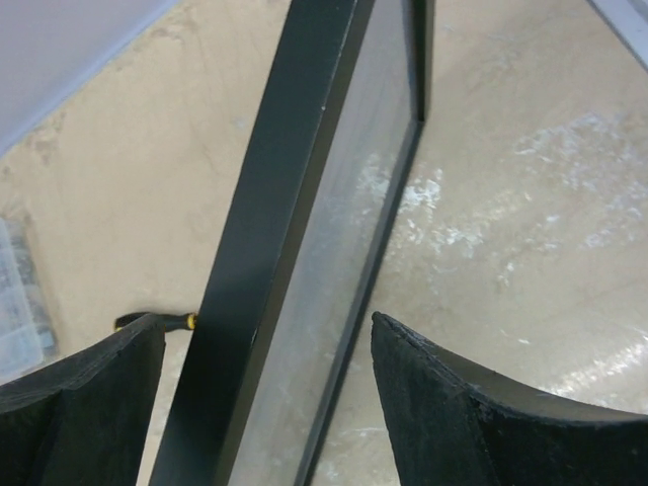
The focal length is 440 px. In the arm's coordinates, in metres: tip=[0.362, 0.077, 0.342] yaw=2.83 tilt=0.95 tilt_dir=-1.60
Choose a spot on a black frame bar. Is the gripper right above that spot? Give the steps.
Black frame bar: pixel (327, 22)
Where the gripper would land: (265, 326)
Gap right in the picture ≈ 0.023 m
Gap up in the picture ≈ 0.102 m
Picture right, in the arm's axes = (cos(yaw), sin(yaw)) = (cos(2.83), sin(2.83)) = (-0.952, 0.307)
Picture up, in the arm's axes = (-sin(yaw), cos(yaw)) = (-0.307, -0.952)
Move = gap right × picture right + gap up × picture up = 0.023 × (-0.952, 0.307) + 0.102 × (-0.307, -0.952) = (-0.053, -0.090) m
Target = tip + move = (0.362, 0.077) + (-0.053, -0.090) = (0.309, -0.013) m
Distance to move = √((-0.053)² + (-0.090)²) = 0.104 m
Lined up (within 0.02 m)? 0.104 ≥ 0.02, so no
